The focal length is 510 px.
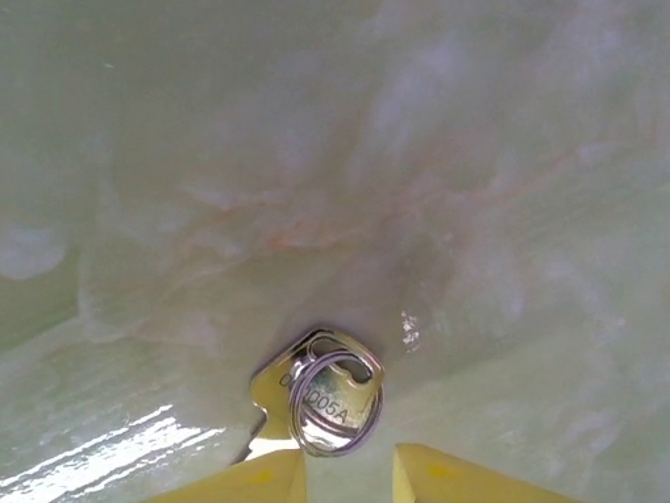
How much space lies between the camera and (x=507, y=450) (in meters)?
0.12

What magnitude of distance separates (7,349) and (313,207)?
6.0cm

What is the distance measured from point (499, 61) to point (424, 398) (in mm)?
68

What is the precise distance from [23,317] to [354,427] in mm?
67

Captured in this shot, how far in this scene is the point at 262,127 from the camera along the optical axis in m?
0.09

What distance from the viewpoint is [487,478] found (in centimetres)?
7.4

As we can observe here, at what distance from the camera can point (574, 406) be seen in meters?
0.12

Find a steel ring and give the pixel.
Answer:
(331, 404)

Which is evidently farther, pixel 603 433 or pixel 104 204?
pixel 603 433

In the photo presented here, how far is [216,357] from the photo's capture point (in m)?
0.10

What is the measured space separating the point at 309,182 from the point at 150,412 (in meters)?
0.05

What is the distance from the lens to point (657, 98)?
3.86 inches

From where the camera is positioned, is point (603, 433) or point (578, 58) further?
point (603, 433)

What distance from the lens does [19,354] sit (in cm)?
9.1

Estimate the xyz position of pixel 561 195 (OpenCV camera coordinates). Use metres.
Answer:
(0.045, -0.011, 0.100)

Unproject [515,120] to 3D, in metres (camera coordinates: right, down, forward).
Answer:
(0.033, -0.024, 0.094)

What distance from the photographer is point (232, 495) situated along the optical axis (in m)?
0.07
